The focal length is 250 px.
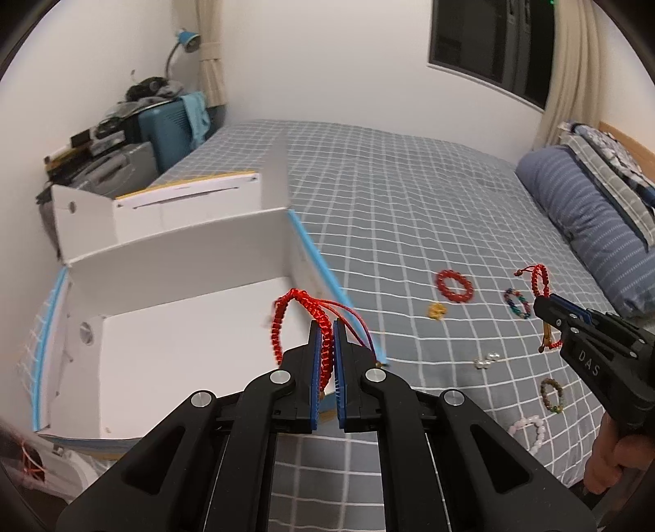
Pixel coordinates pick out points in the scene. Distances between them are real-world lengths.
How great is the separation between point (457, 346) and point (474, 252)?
273 mm

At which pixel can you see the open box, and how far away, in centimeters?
[172,327], 29.2 centimeters

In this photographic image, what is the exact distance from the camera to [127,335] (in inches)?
10.59

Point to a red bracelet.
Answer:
[299,323]

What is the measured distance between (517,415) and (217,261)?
1.499 feet

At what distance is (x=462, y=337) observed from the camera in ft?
1.026

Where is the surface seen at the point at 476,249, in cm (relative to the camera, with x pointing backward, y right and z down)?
(-49.8, 34.2, -4.5)

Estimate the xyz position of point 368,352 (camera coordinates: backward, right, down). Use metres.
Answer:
(-0.094, 0.017, 0.033)

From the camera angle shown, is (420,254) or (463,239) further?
(463,239)

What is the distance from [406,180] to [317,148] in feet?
1.162

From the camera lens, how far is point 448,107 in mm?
899

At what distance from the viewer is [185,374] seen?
250mm

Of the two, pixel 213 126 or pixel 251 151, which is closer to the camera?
pixel 251 151

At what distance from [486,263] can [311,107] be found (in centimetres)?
100.9

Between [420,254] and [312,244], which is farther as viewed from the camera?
[420,254]

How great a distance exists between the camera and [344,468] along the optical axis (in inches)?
7.47

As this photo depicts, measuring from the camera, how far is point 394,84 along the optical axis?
2.887ft

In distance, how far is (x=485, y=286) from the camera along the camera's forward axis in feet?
1.309

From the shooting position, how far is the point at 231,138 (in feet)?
2.998
